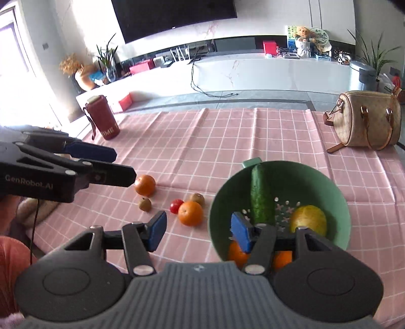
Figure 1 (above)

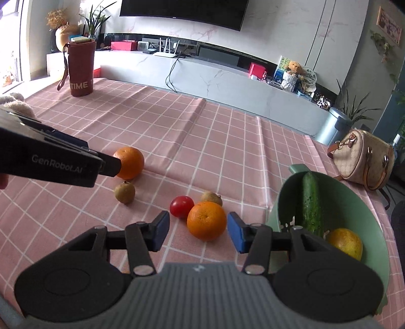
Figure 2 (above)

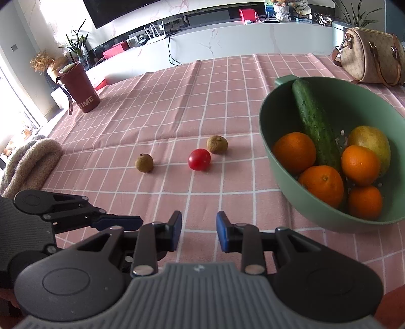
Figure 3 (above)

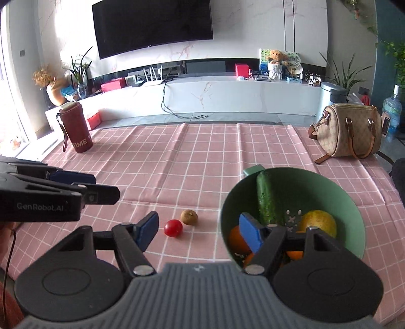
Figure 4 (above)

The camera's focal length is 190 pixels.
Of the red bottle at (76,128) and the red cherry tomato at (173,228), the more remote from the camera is the red bottle.
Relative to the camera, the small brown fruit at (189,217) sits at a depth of 11.2 in.
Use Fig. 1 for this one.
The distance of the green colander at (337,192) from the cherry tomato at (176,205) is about 10.5 in.
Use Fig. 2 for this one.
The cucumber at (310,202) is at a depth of 7.3 in.
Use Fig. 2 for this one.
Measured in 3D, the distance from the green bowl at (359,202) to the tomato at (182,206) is 9.9 in.
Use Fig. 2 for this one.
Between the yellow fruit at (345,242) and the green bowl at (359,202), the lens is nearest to the yellow fruit.
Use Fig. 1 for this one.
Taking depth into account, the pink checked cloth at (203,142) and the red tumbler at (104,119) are 14.1 in apart.
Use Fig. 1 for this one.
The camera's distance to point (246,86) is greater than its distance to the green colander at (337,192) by 52.6 in.
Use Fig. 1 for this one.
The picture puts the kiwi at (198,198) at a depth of 13.2 in.
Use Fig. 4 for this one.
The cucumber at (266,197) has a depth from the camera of 9.3 in.
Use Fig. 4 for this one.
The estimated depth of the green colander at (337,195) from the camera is 8.8 in.
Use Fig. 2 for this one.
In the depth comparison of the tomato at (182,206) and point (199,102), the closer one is the tomato at (182,206).
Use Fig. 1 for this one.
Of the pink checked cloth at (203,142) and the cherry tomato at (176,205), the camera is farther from the pink checked cloth.
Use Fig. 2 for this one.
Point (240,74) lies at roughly 57.3 in from the camera.
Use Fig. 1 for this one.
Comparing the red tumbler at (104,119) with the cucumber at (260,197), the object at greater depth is the red tumbler.
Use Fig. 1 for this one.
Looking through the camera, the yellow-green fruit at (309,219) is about 8.6 in away.
